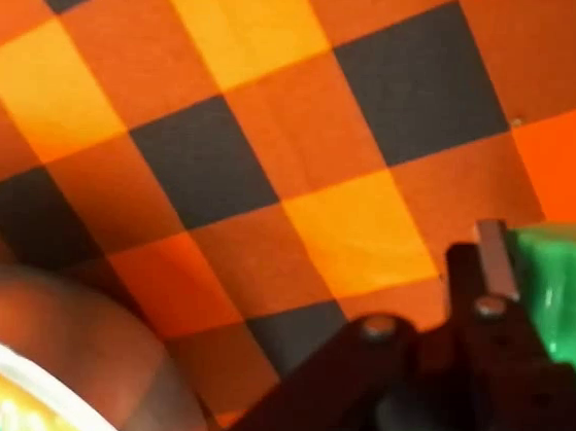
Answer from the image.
> How far apart are pixel (x=226, y=191) and the silver bowl near (x=69, y=343) in real space, point to point? Measure in mm. Number only.
67
> What's the extra depth of pixel (x=58, y=221) beyond the silver bowl near (x=69, y=343)? Measure in mm. Number only.
51
> How far off is pixel (x=348, y=189) from whoever took this picture? Measure in mm. Number only.
243
> Give me the depth of pixel (x=226, y=191). Measure in mm. Number only.
263
> From the camera's point of view, how much farther is pixel (x=6, y=221) than pixel (x=141, y=14)? Measure in mm. Number only.
71
> Find the difference in distance from the camera, pixel (x=311, y=315) versus pixel (x=248, y=9). Measure in mm. Number only.
50
